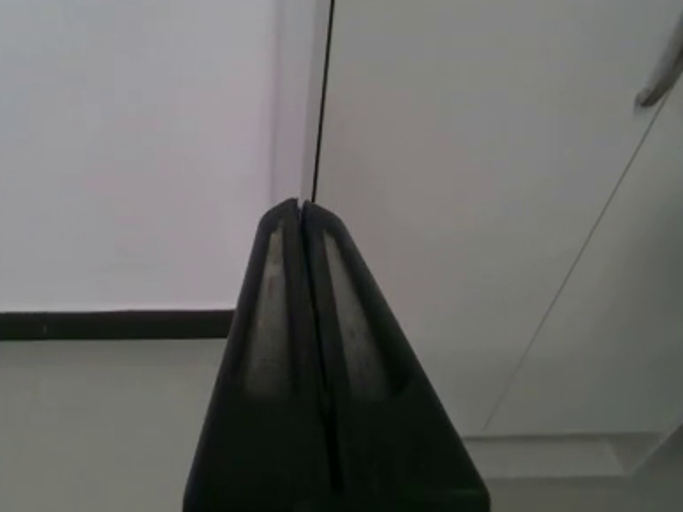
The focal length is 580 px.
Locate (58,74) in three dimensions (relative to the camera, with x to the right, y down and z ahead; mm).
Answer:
(-291, -188, 549)

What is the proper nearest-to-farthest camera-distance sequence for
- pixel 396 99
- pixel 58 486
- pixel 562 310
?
1. pixel 396 99
2. pixel 562 310
3. pixel 58 486

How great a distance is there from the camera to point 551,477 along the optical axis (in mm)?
799

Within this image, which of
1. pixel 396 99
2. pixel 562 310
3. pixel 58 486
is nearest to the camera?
pixel 396 99

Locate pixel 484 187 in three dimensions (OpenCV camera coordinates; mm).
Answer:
(100, -50, 429)

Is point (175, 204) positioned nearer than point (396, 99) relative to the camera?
No

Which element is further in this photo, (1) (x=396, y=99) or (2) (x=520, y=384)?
(2) (x=520, y=384)

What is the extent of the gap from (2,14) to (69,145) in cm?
14.8

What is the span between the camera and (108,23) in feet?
1.734

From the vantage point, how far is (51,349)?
782mm

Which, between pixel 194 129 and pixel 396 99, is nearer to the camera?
pixel 396 99

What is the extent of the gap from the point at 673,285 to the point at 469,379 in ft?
0.637

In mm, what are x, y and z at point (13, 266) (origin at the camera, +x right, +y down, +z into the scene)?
(-429, 14, 694)

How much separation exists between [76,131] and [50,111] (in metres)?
0.034

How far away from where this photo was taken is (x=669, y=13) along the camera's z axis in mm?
367

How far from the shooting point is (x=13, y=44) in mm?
522

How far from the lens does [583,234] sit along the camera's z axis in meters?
0.478

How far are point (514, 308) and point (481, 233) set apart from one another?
0.101 meters

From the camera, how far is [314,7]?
31.2cm

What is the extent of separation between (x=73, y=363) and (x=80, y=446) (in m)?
0.126

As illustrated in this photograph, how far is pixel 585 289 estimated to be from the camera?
0.518 m

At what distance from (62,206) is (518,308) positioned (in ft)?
1.685

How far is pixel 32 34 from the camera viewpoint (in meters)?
0.520
